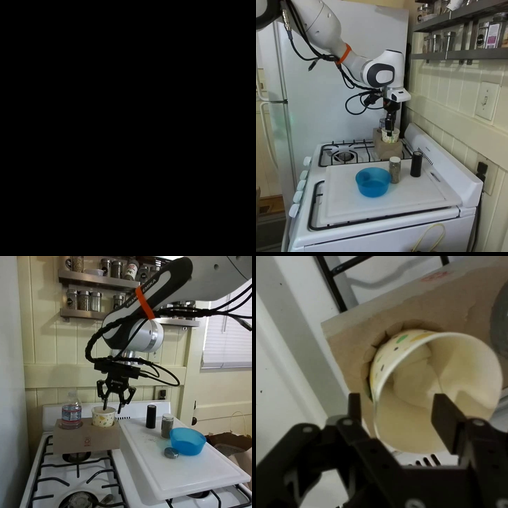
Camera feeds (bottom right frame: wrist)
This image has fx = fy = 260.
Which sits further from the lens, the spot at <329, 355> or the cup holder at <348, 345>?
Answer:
the spot at <329, 355>
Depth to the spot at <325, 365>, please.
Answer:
29.7 cm
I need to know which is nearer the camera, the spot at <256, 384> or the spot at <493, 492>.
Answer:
the spot at <493, 492>
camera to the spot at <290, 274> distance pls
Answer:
25.7 cm
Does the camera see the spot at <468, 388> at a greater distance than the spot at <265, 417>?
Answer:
no
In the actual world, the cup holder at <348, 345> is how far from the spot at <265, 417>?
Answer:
13.5 cm
